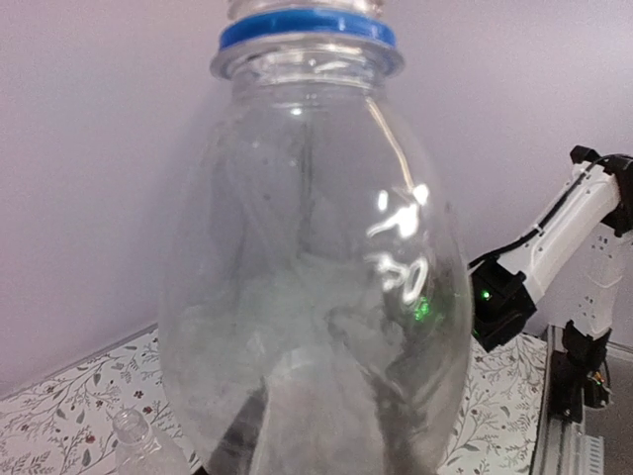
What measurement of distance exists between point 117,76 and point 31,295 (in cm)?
40.1

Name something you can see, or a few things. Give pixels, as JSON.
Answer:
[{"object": "blue ring", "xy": [307, 29]}]

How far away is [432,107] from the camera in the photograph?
0.71 m

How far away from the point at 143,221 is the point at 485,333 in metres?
0.59

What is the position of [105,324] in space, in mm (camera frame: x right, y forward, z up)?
(-405, 556, -176)

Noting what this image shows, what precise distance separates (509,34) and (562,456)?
0.80 m

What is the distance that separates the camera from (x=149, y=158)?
22.51 inches

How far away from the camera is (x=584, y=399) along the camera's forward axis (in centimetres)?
42.7

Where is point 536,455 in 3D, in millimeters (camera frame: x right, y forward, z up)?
(333, 350, -331)

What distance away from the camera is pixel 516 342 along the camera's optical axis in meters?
0.61

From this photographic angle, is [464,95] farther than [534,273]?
Yes

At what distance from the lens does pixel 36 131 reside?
38.2 centimetres

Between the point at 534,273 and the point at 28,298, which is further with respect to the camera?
the point at 28,298

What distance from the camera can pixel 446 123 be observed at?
701 mm

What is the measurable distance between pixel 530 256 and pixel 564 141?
0.43 meters

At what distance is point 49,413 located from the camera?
0.38m

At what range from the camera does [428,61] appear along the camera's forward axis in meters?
0.68
